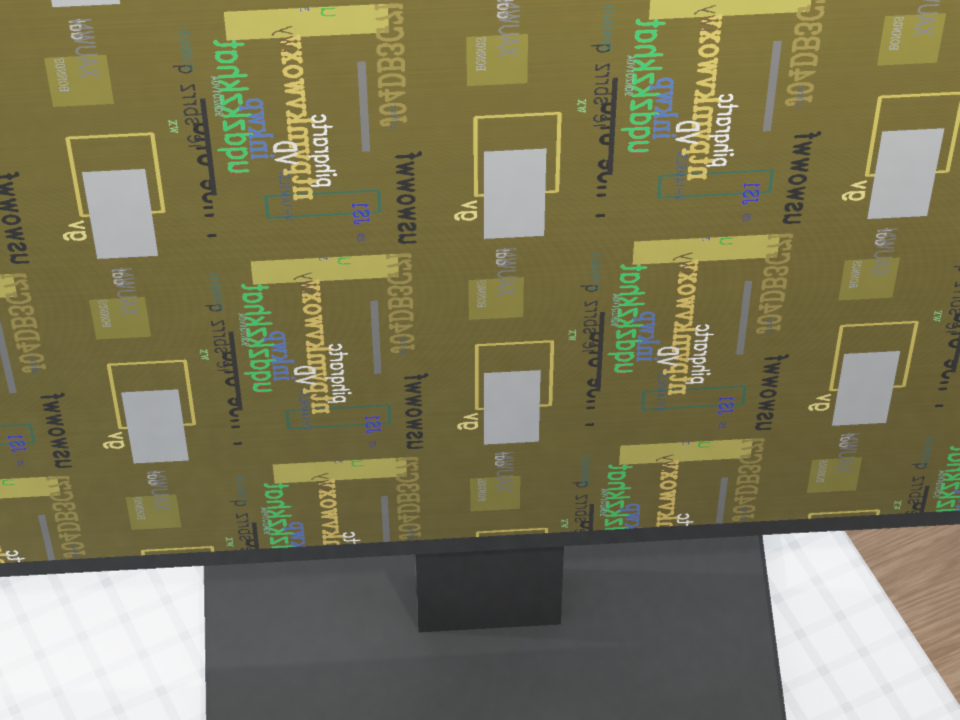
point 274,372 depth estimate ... 102.7 cm
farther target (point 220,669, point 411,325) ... Point 220,669
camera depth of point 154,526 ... 110.3 cm
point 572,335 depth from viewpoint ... 102.0 cm
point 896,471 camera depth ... 110.4 cm
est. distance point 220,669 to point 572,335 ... 25.0 cm
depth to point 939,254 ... 99.4 cm
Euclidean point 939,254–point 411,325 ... 17.1 cm
